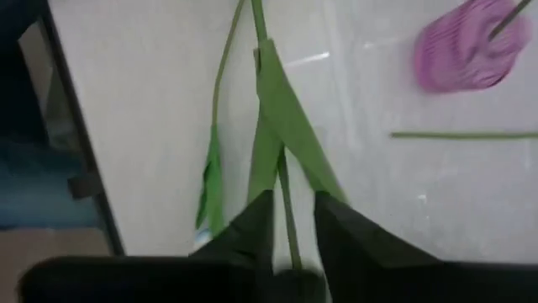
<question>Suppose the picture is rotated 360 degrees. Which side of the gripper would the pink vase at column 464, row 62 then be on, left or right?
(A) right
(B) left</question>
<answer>A</answer>
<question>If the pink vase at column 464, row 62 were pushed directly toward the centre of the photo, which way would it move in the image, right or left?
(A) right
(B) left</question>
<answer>B</answer>
